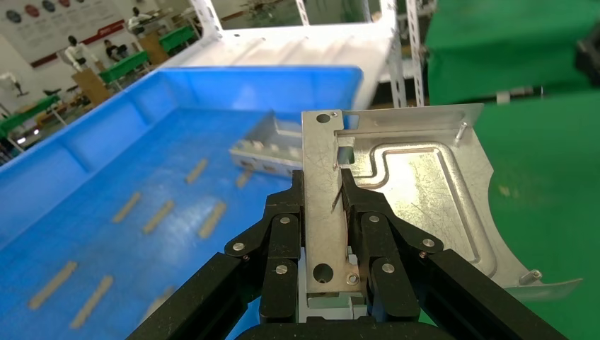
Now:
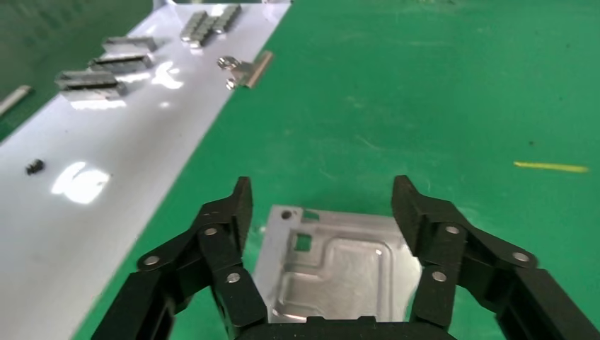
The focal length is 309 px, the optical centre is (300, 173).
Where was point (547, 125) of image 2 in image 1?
out of view
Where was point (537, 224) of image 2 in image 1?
out of view
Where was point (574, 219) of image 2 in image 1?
out of view
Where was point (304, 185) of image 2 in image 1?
out of view
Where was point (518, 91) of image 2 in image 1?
out of view
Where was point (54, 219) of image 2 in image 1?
out of view
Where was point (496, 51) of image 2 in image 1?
out of view
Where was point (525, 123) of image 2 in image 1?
out of view
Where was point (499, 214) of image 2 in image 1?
out of view
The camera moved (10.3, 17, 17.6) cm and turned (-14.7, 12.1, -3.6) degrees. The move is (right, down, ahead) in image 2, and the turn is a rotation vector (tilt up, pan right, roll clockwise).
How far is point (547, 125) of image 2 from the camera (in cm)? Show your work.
Same point in image 1: out of view, so can't triangulate
Depth ≈ 28.8 cm
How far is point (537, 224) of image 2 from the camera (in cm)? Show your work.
Same point in image 1: out of view, so can't triangulate
Depth ≈ 23.1 cm
